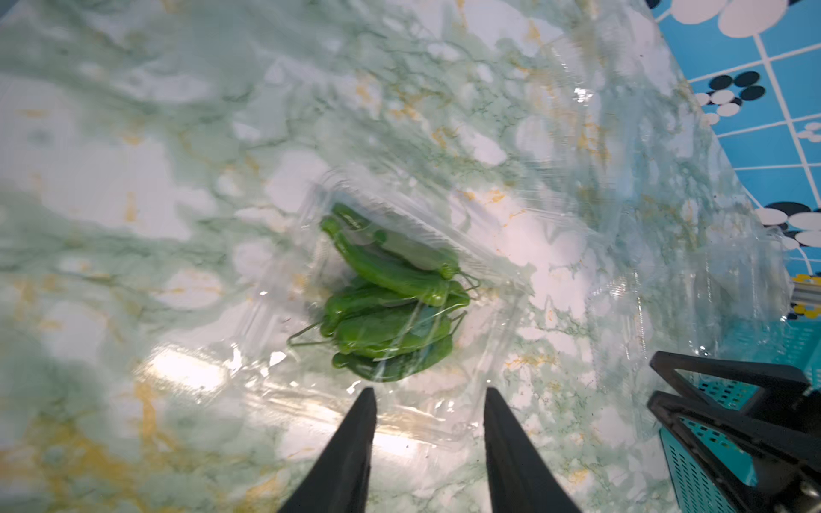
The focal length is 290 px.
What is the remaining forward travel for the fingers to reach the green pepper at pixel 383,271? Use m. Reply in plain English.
The approach-axis offset between the TCP and the green pepper at pixel 383,271 is 0.119 meters.
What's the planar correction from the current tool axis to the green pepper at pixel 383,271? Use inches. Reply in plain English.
The sideways and vertical offset from the gripper's axis to the green pepper at pixel 383,271 is 1.2 inches left and 1.1 inches down.
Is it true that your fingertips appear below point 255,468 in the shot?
No.
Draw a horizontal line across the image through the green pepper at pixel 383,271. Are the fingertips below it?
Yes.
